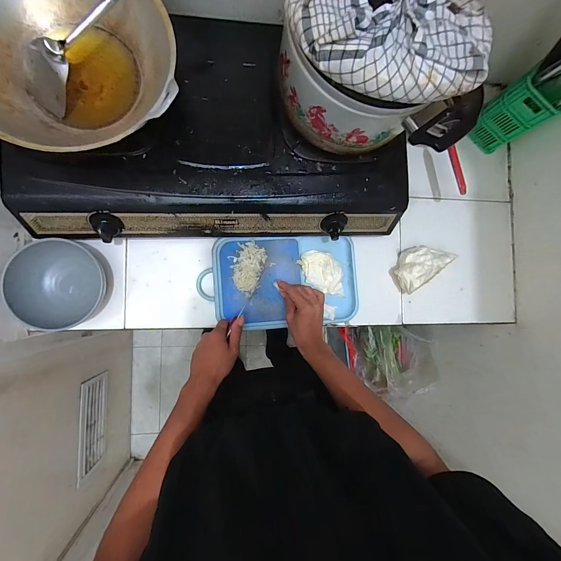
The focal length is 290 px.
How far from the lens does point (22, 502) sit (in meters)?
0.68

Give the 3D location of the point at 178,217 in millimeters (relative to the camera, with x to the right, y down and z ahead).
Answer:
(-187, -116, 536)

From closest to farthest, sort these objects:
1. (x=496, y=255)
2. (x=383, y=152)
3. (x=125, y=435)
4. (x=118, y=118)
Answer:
(x=118, y=118), (x=383, y=152), (x=496, y=255), (x=125, y=435)

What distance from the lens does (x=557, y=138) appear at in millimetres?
630

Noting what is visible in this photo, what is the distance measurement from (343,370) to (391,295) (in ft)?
0.93

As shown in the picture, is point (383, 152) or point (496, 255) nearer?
point (383, 152)

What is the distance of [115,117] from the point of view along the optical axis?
465mm

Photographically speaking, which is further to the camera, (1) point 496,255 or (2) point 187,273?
(1) point 496,255

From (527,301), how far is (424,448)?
563 mm

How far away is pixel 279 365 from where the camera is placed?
1401mm

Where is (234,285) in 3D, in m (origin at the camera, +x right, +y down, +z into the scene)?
(-0.095, 0.010, 0.604)

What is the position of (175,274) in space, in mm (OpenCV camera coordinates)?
(-222, -12, 616)

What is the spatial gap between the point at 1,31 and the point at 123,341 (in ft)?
3.50

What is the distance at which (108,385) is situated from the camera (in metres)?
1.11

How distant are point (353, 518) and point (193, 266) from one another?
19.60 inches

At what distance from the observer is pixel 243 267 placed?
0.60 meters

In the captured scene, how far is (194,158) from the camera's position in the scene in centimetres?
51.0

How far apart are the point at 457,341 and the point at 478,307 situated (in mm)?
253

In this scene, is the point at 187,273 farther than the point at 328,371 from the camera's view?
Yes

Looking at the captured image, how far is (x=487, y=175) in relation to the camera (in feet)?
2.54

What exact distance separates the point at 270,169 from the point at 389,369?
0.79 meters

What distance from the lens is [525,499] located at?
29.77 inches

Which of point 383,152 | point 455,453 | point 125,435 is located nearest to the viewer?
point 383,152
